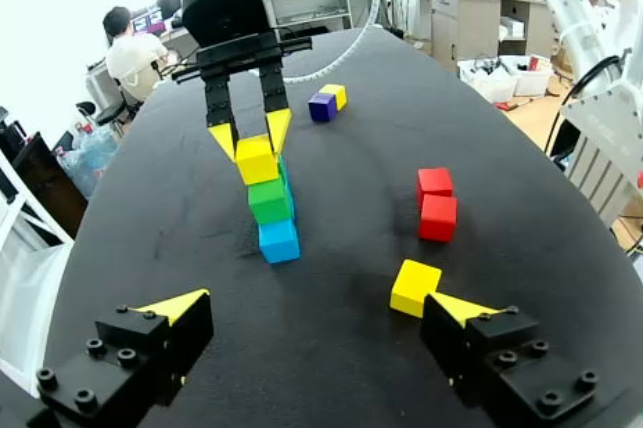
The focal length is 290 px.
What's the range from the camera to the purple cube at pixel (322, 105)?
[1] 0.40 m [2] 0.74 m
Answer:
[1] 0.40 m
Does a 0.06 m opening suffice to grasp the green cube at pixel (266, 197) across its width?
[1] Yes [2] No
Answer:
[1] Yes
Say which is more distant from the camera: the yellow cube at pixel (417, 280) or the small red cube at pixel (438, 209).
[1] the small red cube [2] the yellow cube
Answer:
[1] the small red cube
